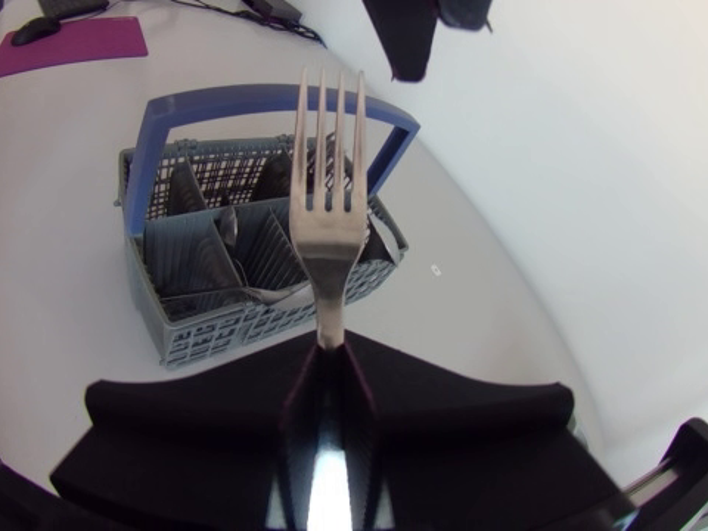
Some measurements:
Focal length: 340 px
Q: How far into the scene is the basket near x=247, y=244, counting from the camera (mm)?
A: Roughly 277 mm.
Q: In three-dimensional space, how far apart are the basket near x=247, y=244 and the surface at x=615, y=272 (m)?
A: The distance is about 0.671 m.
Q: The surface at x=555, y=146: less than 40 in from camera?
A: Yes
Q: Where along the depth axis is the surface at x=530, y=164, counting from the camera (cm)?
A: Roughly 60.5 cm.
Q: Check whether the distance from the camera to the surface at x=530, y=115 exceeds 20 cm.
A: Yes
